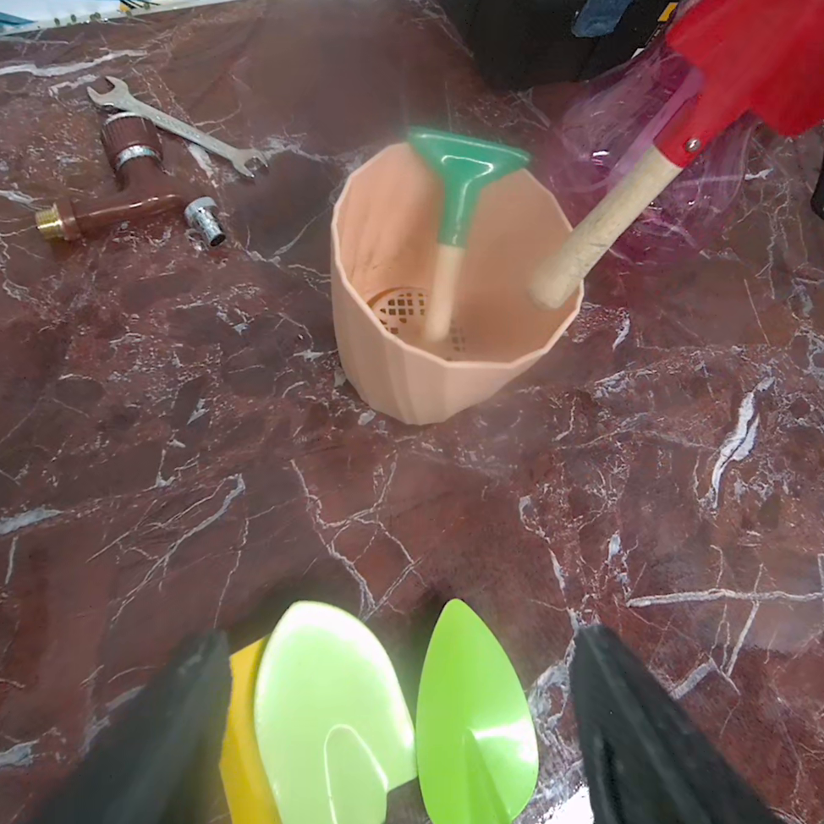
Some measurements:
the brown tap fitting at pixel <113, 211> depth along approach from fingertips (inches):
12.5
the brown tap fitting at pixel <113, 211> side-to-side offset from the fingertips (inches; use signs: + is right):
-7.6
